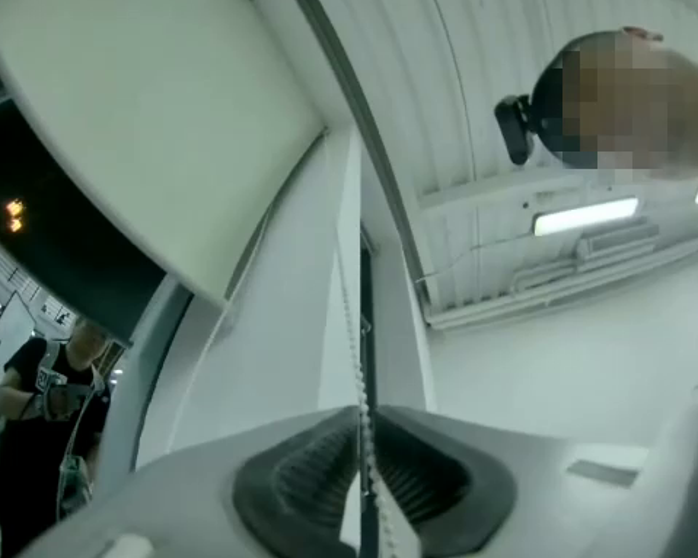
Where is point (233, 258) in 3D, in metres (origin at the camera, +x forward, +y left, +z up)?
(0.318, 0.177, 0.034)

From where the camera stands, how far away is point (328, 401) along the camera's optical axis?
0.581 feet

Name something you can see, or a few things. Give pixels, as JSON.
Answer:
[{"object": "blind", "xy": [130, 89]}, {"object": "bead chain", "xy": [367, 459]}]

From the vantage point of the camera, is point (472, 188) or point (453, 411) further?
point (453, 411)

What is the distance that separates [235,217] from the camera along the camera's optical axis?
0.34 meters

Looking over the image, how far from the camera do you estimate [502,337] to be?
79.39 inches

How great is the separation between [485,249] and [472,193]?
2.381 feet

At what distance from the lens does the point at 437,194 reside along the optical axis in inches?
57.45

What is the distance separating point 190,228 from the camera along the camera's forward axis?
0.806 feet

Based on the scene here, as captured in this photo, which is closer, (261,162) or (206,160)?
(206,160)

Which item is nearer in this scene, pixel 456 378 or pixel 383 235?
pixel 383 235

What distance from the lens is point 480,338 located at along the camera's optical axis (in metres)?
2.12

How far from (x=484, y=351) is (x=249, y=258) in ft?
7.99

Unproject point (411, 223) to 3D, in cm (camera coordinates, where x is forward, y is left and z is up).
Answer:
(148.2, -43.3, 39.1)

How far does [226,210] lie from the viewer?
1.040 ft

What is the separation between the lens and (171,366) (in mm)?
300

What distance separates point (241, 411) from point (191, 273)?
17.3 cm

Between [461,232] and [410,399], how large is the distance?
1463 millimetres
